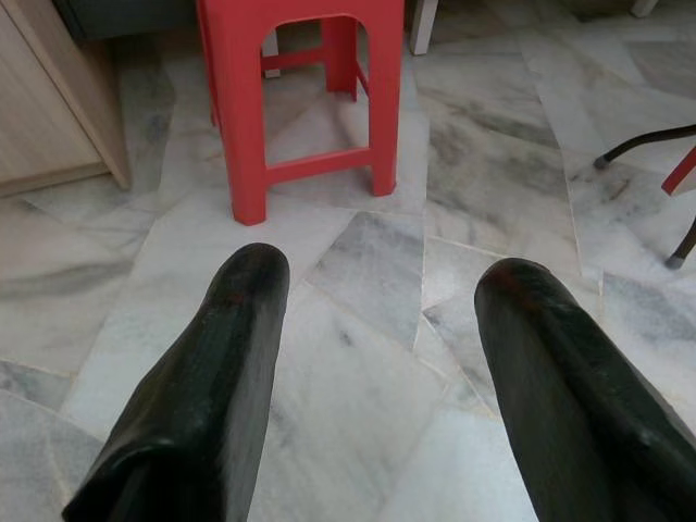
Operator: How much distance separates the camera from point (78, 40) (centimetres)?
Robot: 80.9 cm.
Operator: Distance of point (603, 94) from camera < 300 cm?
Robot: Yes.
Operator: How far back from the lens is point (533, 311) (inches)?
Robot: 3.1 in.
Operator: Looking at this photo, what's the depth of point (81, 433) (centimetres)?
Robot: 68.6 cm.
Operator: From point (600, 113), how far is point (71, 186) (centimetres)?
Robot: 125.1 cm.
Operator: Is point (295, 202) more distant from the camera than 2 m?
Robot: No.
